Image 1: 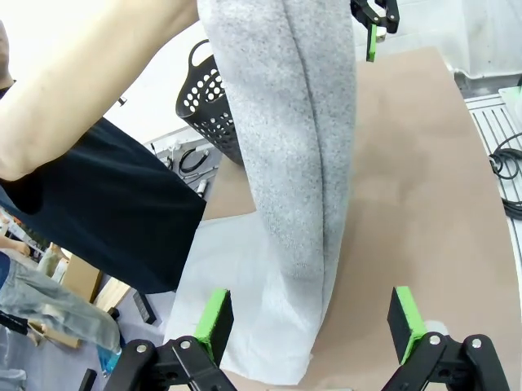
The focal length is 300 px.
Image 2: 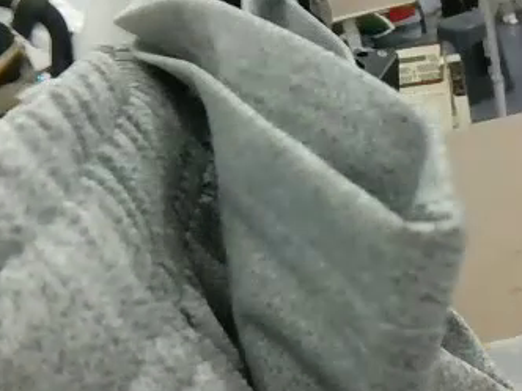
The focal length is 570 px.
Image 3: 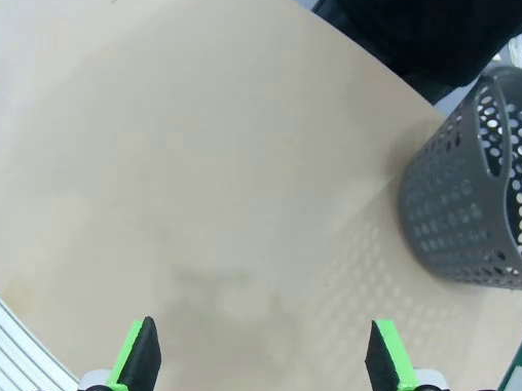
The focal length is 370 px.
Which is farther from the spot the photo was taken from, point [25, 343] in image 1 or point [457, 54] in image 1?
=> Of point [25, 343] in image 1 and point [457, 54] in image 1, the camera is farther from point [25, 343] in image 1.
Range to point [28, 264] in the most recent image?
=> The distance between the camera and point [28, 264] in the most recent image comes out to 37.0 centimeters.
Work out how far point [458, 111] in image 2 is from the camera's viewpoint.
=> The depth of point [458, 111] in image 2 is 178.3 centimeters.
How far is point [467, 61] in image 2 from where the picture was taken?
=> Measured from the camera, point [467, 61] in image 2 is 271.3 centimeters away.
